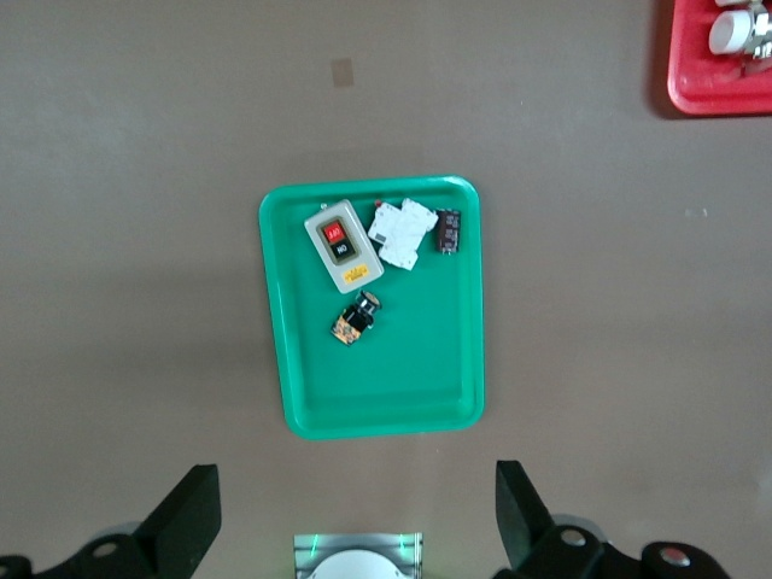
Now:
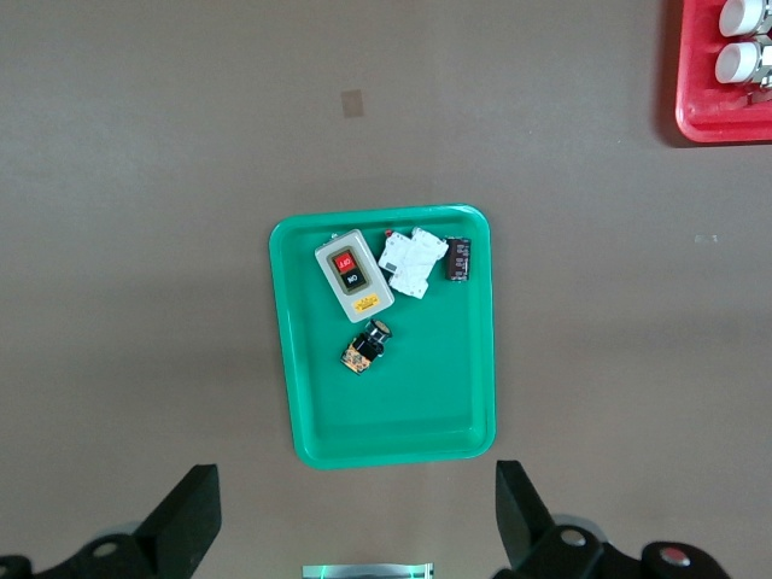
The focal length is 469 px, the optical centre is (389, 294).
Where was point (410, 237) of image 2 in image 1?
[400, 207]
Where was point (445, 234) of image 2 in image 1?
[435, 206]
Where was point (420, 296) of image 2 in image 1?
[409, 267]
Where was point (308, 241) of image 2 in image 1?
[298, 212]
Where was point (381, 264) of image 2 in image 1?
[371, 235]
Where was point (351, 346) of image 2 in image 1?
[341, 318]
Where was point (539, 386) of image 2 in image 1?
[528, 359]
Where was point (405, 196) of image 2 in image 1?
[396, 167]
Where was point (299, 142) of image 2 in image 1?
[289, 112]
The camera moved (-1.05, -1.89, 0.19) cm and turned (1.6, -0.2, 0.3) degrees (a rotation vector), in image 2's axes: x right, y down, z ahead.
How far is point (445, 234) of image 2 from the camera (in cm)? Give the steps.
Same point in image 1: (435, 206)
Lens distortion: small
Corrected for the turn = (435, 206) rotated by (-1.6, 0.2, -0.3) degrees = (436, 219)
Parallax in y = 219 - 234 = -15 px
Pixels from centre = 219 - 294 = -75 px
Depth = (focal length * move down - pixels from centre * move ahead) / parallax = (469 * (-1.89) - (-75) * 0.19) / (-15) = (-886.41 - (-14.25)) / (-15) = -872.16 / (-15) = 58.1 cm
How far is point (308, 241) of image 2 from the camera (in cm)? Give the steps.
Same point in image 1: (298, 212)
Lens distortion: small
Corrected for the turn = (298, 212) rotated by (-1.6, 0.2, -0.3) degrees = (300, 226)
Parallax in y = 226 - 241 = -15 px
Pixels from centre = 226 - 294 = -68 px
Depth = (focal length * move down - pixels from centre * move ahead) / parallax = (469 * (-1.89) - (-68) * 0.19) / (-15) = (-886.41 - (-12.92)) / (-15) = -873.49 / (-15) = 58.2 cm
